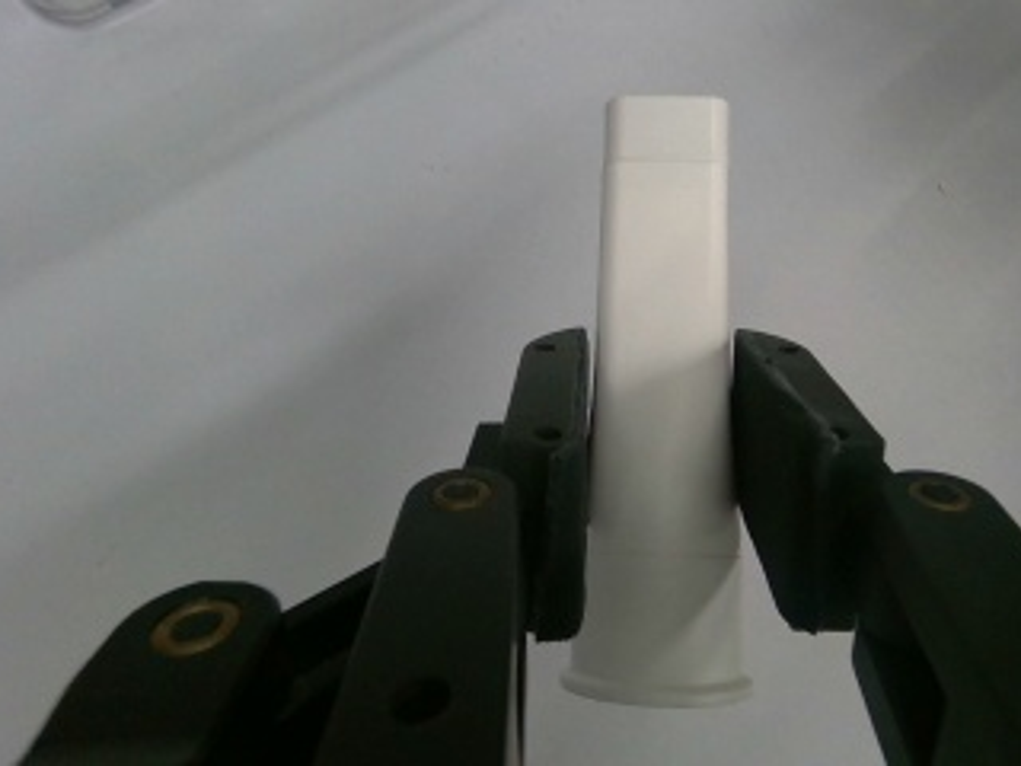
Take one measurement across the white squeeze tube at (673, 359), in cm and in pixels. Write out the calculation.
Real span ≈ 8.8 cm
Endpoints: (654, 702), (688, 100)
Span in pixels = sqrt((688 - 654)^2 + (702 - 100)^2) = 603 px
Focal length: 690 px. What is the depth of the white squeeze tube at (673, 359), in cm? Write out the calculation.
Distance = focal length * real span / span in pixels = 690 * 8.8 / 603 = 10.1 cm
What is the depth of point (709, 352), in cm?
10.1
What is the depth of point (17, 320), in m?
0.133
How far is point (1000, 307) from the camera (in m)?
0.241
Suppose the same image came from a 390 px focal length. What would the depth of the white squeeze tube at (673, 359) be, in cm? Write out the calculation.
Distance = focal length * real span / span in pixels = 390 * 8.8 / 603 = 5.7 cm
